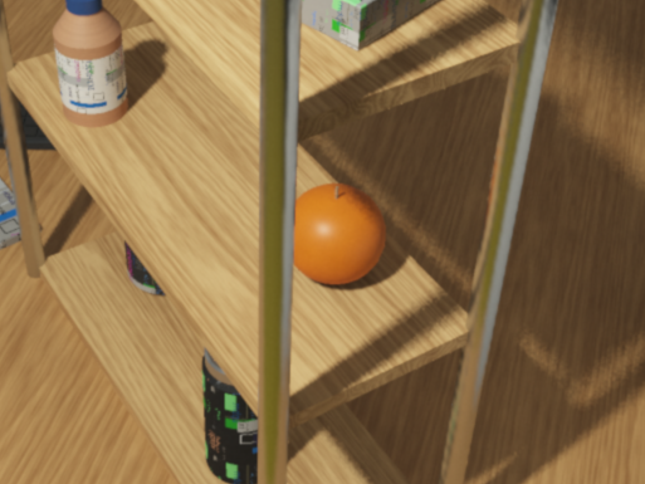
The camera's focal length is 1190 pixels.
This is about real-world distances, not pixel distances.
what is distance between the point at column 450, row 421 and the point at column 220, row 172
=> 0.278 meters
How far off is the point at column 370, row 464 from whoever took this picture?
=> 1.093 meters
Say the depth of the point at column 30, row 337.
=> 1.209 meters
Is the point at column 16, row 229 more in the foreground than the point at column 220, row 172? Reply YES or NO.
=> NO
